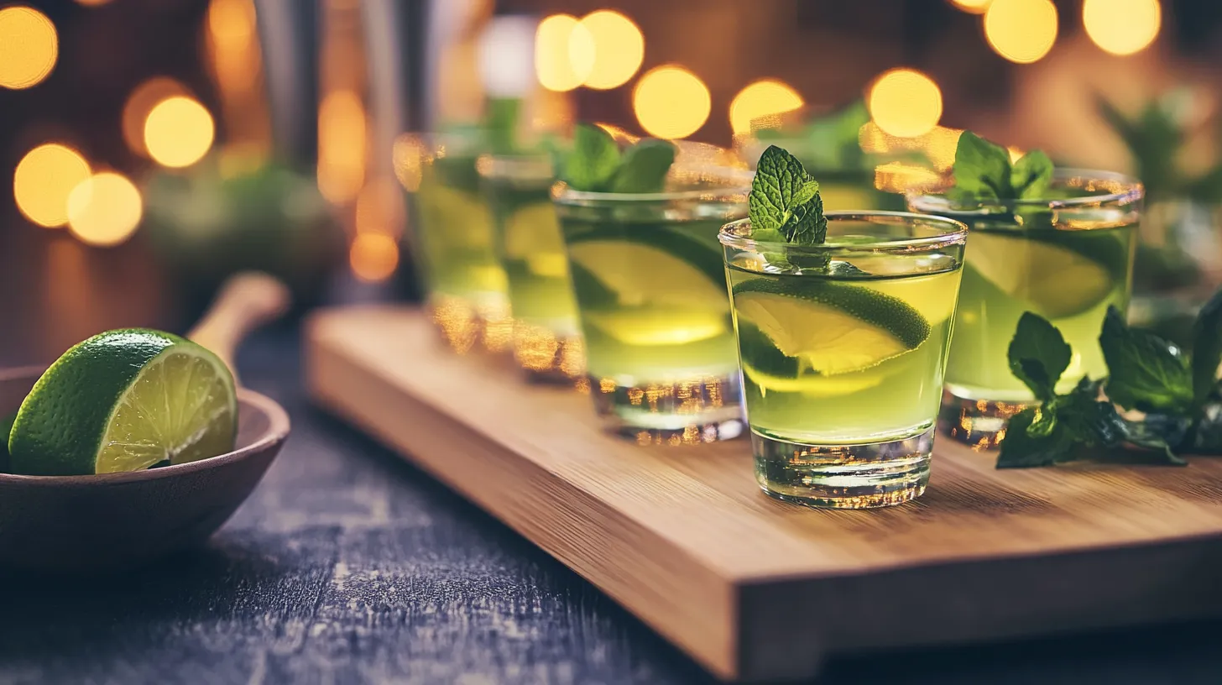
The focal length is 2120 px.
Operator: How wide must the gripper open to fit around the clear glass tumbler at (844, 353)? No need to be exact. Don't use digits.
Robot: Five centimetres.
Operator: Check the length of the glass base at (843, 471). No need to be exact. Don't use digits.
Robot: Four centimetres.
Operator: Can you measure the glass rim at (857, 214) to the clear glass tumbler at (844, 353)? No need to be exact. Don't use digits.
Robot: Four centimetres.
Operator: How long do you think the clear glass tumbler at (844, 353) is? No need to be exact. Don't use digits.
Robot: Seven centimetres.
Operator: What does the glass rim at (857, 214) measure lengthwise? No need to be exact. Don't use digits.
Robot: Six centimetres.
Operator: Estimate the physical length of the halved lime at (126, 407) from the picture. No need to be exact. Don't use digits.
Robot: Five centimetres.
Operator: how long the lime wedge at (828, 323) in real life
No need to be exact. Don't use digits.
Robot: Five centimetres.
